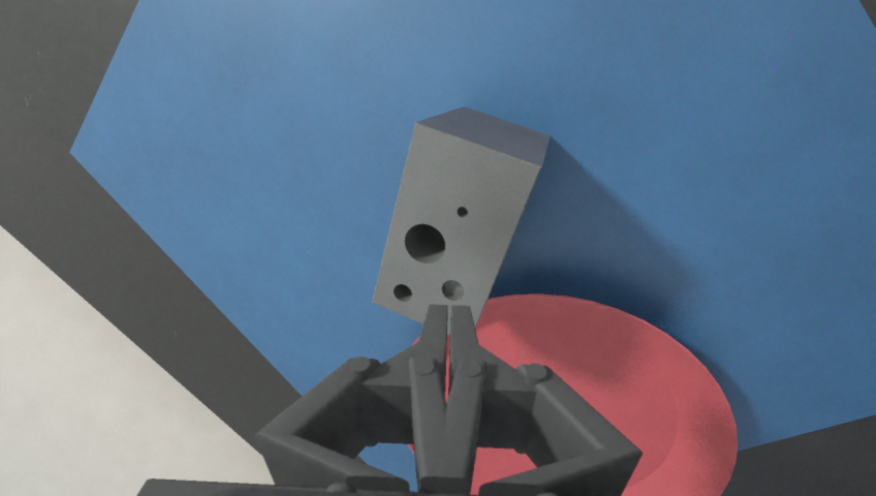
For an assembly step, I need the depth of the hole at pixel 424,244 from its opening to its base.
approx. 1 in

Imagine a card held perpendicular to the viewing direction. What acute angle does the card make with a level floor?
approx. 29°

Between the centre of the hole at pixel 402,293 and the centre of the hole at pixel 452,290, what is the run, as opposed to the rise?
approx. 1 in

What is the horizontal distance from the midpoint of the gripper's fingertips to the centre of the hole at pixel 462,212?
approx. 1 in

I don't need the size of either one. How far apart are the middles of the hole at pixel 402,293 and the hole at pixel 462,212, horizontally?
approx. 2 in

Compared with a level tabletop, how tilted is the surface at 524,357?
approx. 0°

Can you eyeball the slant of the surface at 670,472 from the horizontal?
approx. 31°

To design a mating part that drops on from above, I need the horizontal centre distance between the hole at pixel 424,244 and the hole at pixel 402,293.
approx. 1 in

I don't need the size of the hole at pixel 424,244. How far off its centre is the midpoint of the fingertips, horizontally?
approx. 1 in

